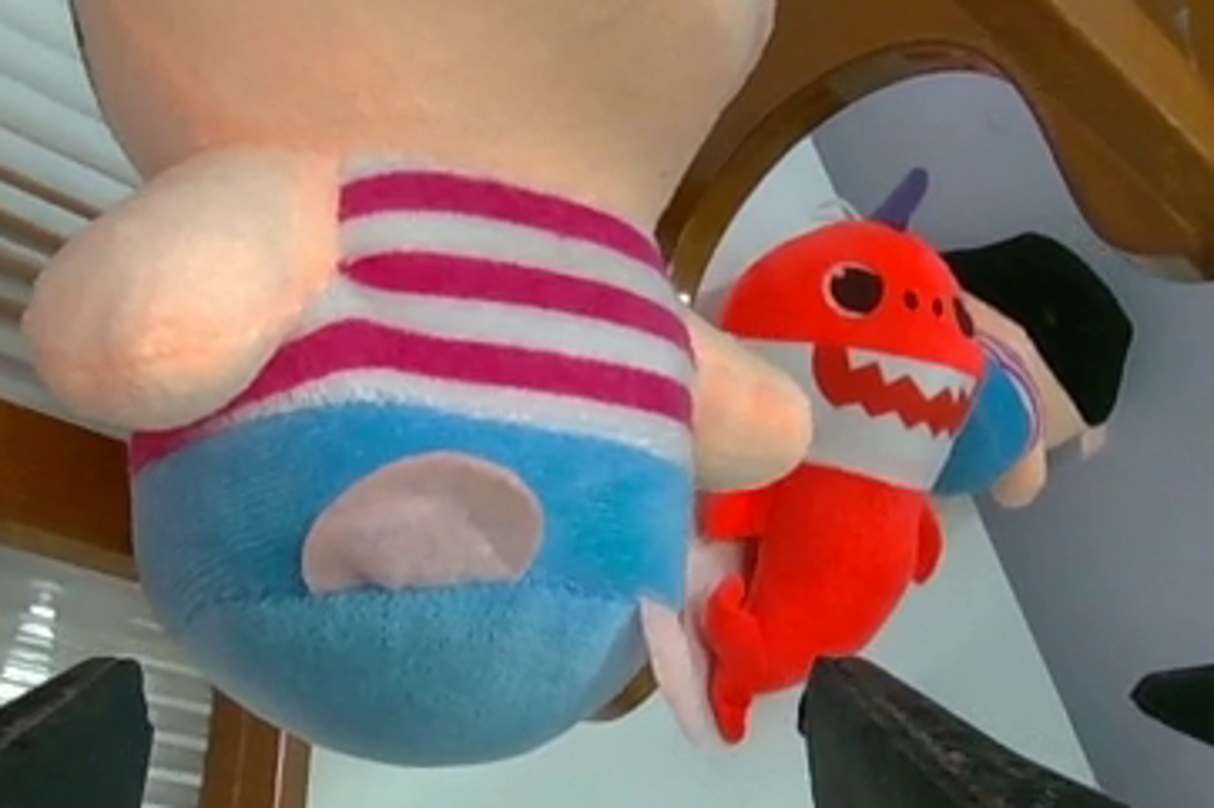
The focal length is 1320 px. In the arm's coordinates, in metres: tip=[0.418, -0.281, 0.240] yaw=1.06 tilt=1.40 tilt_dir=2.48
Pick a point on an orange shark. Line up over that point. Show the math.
Orange shark: at (856, 306)
Where the gripper would land: (379, 719)
Error right in the picture ≈ 0.289 m
Error up in the picture ≈ 0.258 m
Picture right, in the arm's axes = (cos(yaw), sin(yaw)) = (cos(1.06), sin(1.06)) = (0.489, 0.872)
Picture up, in the arm's axes = (-sin(yaw), cos(yaw)) = (-0.872, 0.489)
Move = error right × picture right + error up × picture up = 0.289 × (0.489, 0.872) + 0.258 × (-0.872, 0.489) = (-0.084, 0.378) m
Target = tip + move = (0.418, -0.281) + (-0.084, 0.378) = (0.334, 0.097) m
Distance to move = √((-0.084)² + 0.378²) = 0.387 m
Already lined up (within 0.02 m)? 0.387 ≥ 0.02, so no
